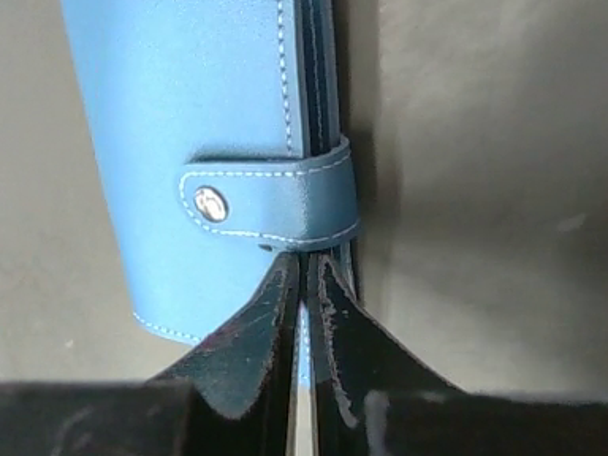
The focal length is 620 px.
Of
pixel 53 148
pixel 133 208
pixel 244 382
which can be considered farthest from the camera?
pixel 53 148

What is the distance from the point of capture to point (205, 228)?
6.21 inches

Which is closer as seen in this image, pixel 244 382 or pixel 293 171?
pixel 244 382

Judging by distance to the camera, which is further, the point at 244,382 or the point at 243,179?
the point at 243,179

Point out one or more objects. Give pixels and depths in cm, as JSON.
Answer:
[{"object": "snap strap", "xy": [273, 201], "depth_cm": 14.1}]

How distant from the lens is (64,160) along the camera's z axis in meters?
0.217

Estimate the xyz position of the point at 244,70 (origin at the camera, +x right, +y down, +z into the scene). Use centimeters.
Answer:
(-1.3, -3.4, 13.2)

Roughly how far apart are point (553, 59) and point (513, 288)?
5.1cm

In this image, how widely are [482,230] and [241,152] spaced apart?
56 millimetres

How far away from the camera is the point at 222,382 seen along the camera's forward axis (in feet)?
0.253

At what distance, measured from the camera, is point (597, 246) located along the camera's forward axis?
12.0 centimetres

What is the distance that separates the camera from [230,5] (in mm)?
126

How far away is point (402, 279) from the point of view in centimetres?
15.2

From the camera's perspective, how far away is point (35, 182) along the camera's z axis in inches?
9.23

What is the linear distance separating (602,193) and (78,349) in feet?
0.733

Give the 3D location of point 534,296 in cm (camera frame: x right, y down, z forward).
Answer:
(4.9, 1.5, 13.3)

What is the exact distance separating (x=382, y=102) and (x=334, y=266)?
0.122 ft

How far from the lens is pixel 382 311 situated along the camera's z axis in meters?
0.160
